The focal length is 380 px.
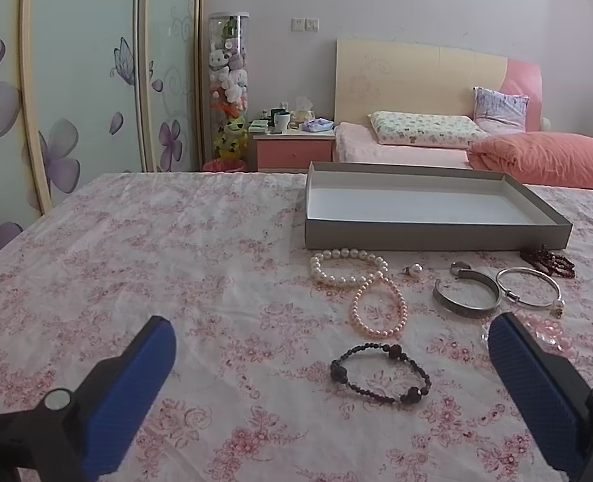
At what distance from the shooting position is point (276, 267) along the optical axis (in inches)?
14.51

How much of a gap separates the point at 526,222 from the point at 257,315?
38.7 cm

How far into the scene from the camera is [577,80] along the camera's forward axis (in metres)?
2.104

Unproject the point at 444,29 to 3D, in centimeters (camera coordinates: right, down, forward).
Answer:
(95.1, -138.9, 205.0)

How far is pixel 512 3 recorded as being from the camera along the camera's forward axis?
1903 millimetres

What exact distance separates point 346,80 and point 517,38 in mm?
1310

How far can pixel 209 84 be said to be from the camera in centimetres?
223.3

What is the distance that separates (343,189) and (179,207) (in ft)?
0.780

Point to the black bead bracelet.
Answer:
[378, 369]

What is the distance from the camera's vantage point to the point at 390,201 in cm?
51.3

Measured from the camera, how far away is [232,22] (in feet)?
6.384

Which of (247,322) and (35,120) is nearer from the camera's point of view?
(247,322)

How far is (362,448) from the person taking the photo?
0.636 ft

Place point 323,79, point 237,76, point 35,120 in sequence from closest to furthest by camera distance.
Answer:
point 35,120 < point 237,76 < point 323,79

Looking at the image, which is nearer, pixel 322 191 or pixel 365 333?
pixel 365 333

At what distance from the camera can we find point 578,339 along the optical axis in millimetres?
249

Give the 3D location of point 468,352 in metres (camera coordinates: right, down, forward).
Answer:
(0.129, 0.087, 0.257)

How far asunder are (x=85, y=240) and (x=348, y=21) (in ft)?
7.335
